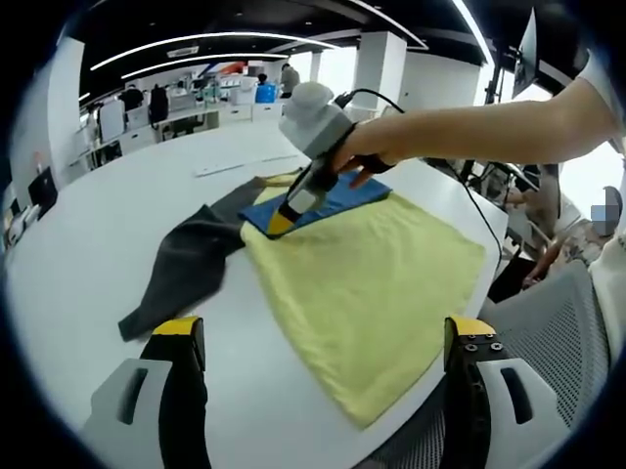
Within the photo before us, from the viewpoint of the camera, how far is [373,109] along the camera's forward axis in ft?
10.89

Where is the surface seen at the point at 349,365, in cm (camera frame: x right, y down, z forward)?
(2.5, 12.3, 16.0)

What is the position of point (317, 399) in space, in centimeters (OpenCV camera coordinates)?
(-0.4, 14.4, 13.5)

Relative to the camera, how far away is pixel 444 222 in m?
0.37

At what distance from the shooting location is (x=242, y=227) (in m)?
0.29

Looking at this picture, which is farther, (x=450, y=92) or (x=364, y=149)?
(x=450, y=92)

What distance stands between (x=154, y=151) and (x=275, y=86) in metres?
2.21

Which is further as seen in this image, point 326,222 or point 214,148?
point 214,148

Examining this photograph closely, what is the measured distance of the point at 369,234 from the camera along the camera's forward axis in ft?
1.03

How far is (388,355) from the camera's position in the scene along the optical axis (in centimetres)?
16.9

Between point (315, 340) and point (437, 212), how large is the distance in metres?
0.37

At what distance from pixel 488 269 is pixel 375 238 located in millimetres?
224

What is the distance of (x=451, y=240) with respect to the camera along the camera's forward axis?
1.068 ft

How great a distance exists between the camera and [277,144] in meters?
0.65

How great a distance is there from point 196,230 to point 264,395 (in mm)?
231

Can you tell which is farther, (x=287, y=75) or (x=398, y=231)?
(x=287, y=75)

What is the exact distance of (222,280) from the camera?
0.22 metres
